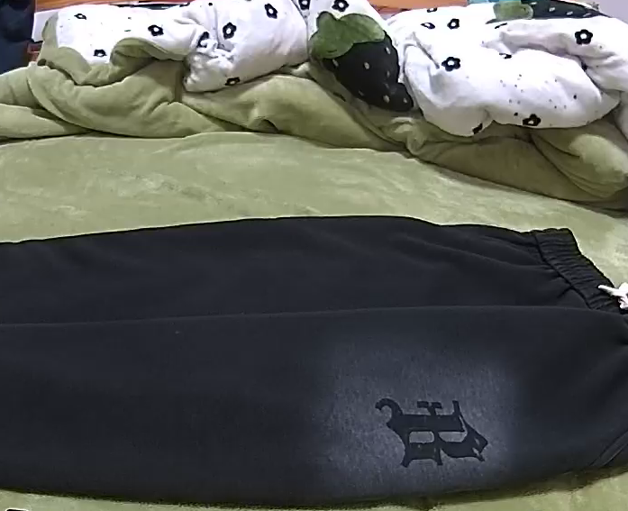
greater camera distance (point column 297, row 203, point column 400, row 509) = point column 297, row 203
point column 212, row 273 observed depth (cm) = 50
farther from viewpoint point column 260, row 246 vs point column 15, row 202 = point column 15, row 202
point column 313, row 422 camera depth (cm) = 33
